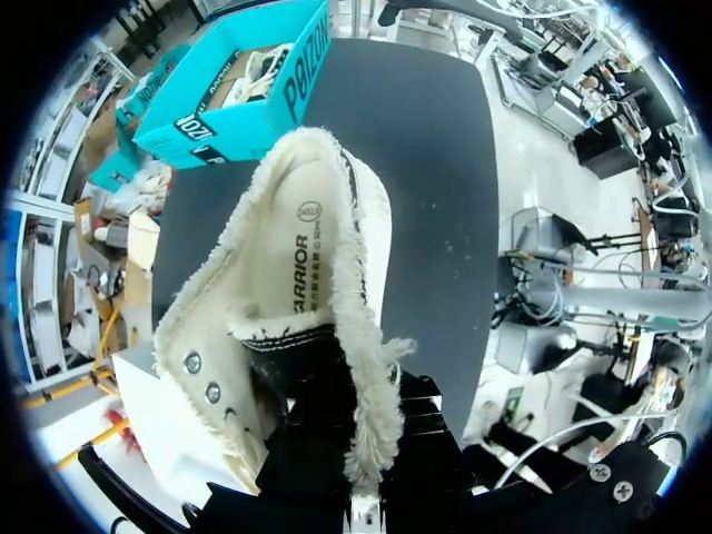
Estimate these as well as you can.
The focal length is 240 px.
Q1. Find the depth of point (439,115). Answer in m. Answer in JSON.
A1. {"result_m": 0.382}

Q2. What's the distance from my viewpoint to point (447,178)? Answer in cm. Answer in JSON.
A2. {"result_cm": 37.8}

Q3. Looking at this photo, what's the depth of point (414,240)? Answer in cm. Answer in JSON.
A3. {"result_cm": 37.3}

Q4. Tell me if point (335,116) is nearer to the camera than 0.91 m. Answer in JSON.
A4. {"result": true}

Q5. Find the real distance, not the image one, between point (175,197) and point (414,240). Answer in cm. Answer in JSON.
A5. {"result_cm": 48.9}

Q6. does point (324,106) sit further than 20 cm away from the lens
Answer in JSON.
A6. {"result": true}

